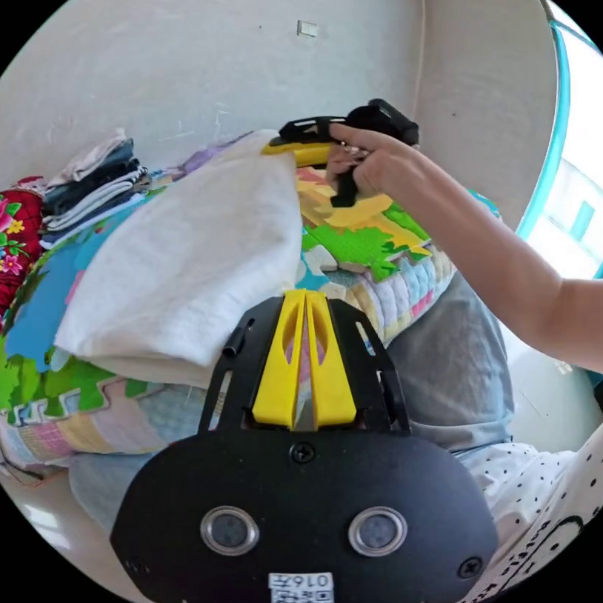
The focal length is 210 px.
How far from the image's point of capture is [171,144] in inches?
32.41

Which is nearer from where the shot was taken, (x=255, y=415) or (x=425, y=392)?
(x=255, y=415)

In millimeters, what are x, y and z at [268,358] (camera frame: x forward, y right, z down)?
(82, -13, 23)

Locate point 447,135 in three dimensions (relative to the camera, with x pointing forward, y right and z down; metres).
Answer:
(1.194, 1.289, -1.450)

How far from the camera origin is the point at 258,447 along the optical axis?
0.162 feet

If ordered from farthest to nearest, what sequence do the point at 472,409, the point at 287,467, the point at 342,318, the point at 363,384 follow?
the point at 472,409 → the point at 342,318 → the point at 363,384 → the point at 287,467

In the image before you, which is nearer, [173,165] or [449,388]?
[449,388]

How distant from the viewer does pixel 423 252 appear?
13.88 inches

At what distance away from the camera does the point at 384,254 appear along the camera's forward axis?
0.338 m

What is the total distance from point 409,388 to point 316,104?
1643 mm

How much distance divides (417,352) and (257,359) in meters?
0.517

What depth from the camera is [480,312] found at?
40.7 centimetres

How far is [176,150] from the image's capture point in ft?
2.837

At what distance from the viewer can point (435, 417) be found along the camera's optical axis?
36.6 cm

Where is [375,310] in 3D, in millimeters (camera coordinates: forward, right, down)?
(319, 117, 15)

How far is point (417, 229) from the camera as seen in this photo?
39.7 centimetres

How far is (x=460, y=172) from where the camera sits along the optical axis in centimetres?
127.4

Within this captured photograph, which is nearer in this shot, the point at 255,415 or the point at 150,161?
the point at 255,415

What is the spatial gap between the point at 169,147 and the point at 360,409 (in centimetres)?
139.7

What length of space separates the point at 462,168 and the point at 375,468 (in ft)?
7.125

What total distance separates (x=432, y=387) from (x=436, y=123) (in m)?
2.172

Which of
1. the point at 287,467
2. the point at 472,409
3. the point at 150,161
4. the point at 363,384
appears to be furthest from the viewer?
the point at 150,161

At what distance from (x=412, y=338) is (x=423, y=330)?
38 mm
